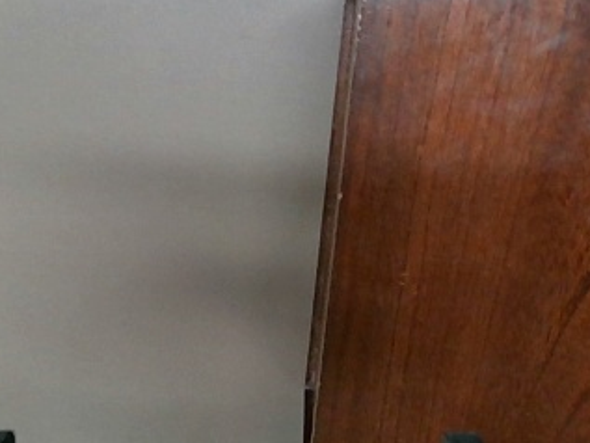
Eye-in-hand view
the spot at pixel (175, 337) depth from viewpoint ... 0.619 metres.
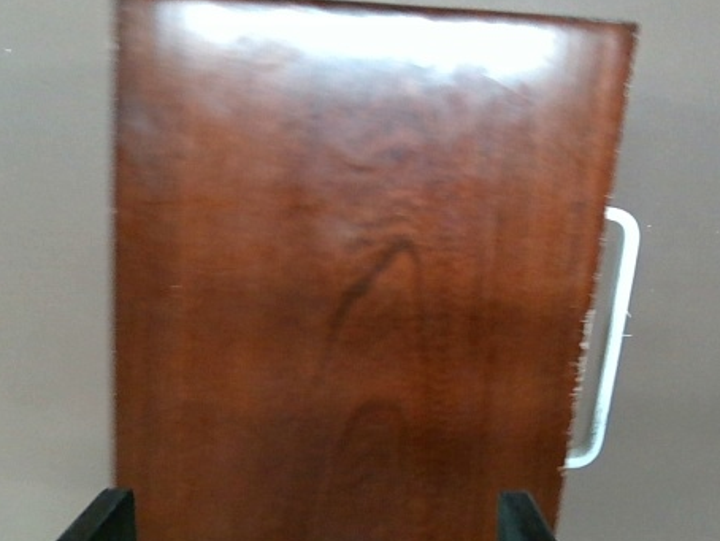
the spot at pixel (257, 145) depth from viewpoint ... 0.314 metres.
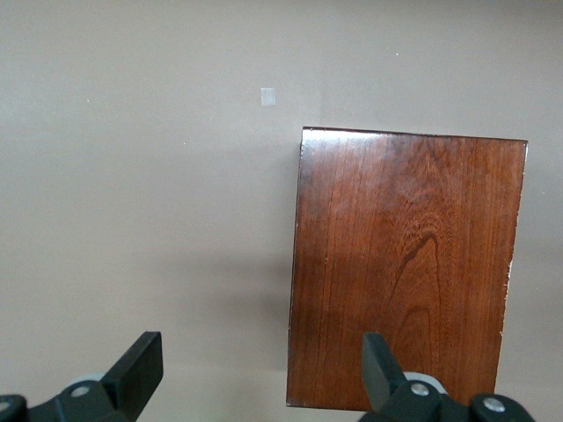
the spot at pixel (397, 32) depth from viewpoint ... 0.571 metres.
